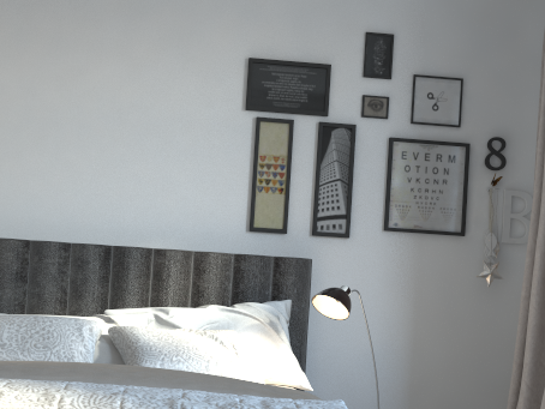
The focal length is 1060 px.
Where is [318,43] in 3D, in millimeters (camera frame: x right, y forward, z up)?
(204, 4759, 710)

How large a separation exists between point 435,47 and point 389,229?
85cm

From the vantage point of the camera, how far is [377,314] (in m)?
4.68

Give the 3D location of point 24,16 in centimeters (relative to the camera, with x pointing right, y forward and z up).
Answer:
(-107, 464, 81)

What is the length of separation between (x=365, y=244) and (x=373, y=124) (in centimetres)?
54

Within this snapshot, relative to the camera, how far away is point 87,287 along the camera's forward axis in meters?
4.40

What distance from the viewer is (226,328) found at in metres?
4.22

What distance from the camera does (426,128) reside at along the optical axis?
4.78 meters

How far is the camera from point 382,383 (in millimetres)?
4655

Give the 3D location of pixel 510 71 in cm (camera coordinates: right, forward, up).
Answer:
(107, 484, 60)

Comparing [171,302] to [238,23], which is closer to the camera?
[171,302]

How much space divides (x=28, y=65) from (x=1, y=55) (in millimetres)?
119

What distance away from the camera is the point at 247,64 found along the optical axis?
4721mm

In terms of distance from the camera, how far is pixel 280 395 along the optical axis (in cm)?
323

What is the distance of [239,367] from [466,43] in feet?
6.30

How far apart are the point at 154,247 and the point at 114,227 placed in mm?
192

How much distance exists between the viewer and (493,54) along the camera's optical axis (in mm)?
4837

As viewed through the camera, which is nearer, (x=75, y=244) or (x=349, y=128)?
(x=75, y=244)

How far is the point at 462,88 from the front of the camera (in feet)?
15.8

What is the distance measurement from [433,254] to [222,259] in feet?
3.16

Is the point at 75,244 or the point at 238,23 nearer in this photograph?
the point at 75,244
